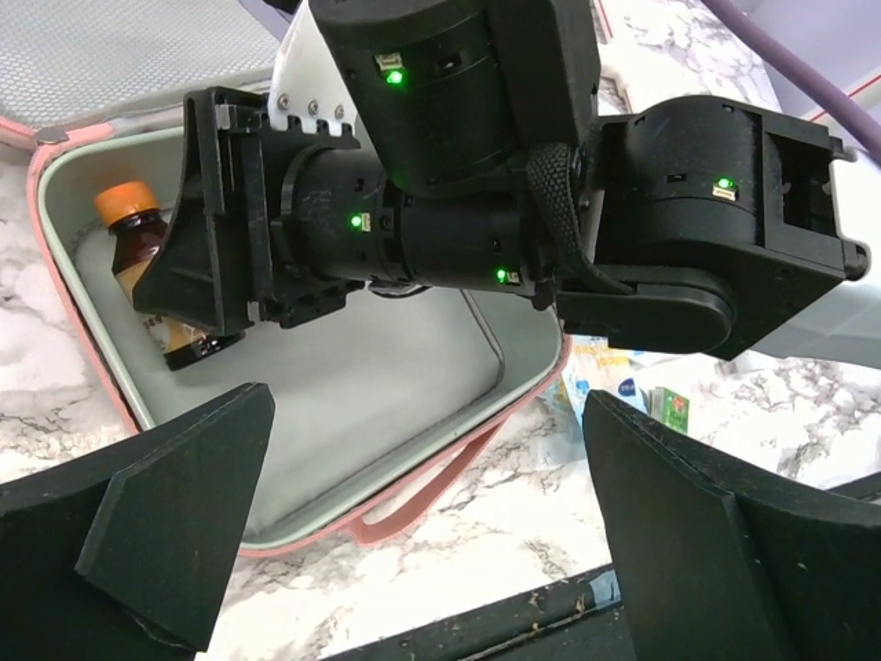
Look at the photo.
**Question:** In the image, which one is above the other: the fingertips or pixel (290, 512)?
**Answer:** the fingertips

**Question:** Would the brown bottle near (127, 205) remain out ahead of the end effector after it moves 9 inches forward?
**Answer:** no

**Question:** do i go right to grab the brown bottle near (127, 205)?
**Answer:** no

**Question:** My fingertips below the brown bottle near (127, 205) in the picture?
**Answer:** yes

